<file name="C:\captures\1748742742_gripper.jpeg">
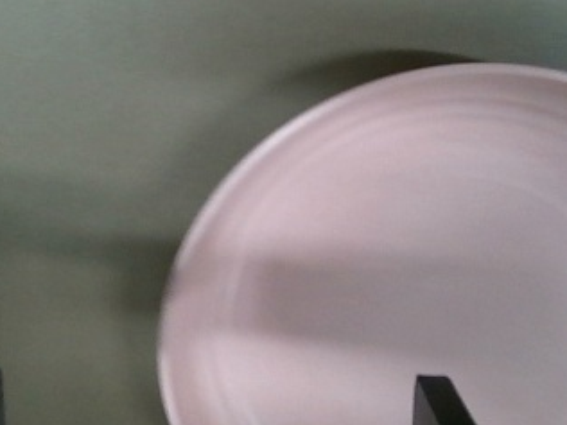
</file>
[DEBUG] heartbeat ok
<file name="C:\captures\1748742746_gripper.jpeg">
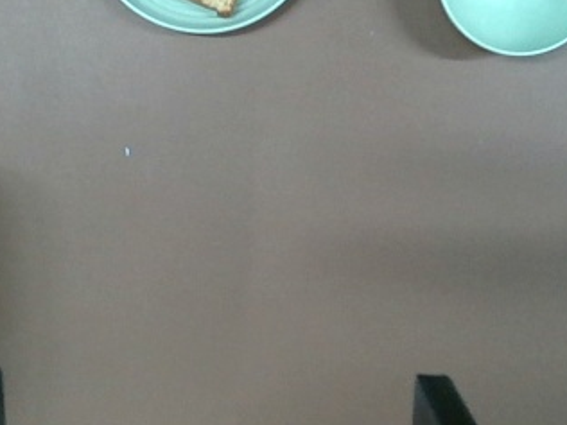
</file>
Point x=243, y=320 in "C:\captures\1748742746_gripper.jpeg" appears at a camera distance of 637 mm.
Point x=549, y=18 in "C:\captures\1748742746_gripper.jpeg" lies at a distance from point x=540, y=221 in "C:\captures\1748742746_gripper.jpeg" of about 177 mm.
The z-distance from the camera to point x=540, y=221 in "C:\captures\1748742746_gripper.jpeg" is 628 mm.
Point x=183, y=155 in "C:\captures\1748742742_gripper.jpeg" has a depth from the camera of 232 mm.
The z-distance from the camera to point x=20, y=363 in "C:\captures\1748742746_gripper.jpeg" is 638 mm.
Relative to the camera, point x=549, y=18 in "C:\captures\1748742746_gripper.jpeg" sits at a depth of 575 mm.
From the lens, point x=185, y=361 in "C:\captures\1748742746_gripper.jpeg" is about 642 mm away.
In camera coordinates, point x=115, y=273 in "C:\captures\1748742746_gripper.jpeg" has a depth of 626 mm.
